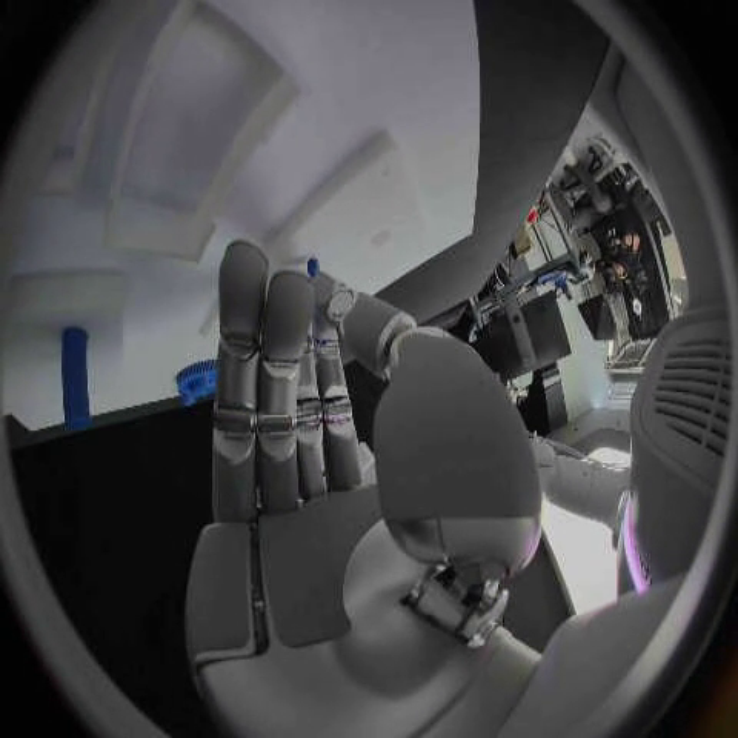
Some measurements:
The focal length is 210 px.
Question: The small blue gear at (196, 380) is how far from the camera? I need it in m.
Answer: 0.200 metres

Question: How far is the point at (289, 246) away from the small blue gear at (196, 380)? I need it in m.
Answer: 0.191 metres

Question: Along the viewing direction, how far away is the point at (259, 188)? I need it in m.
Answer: 0.071 metres

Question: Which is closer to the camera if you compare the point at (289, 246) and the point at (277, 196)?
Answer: the point at (277, 196)

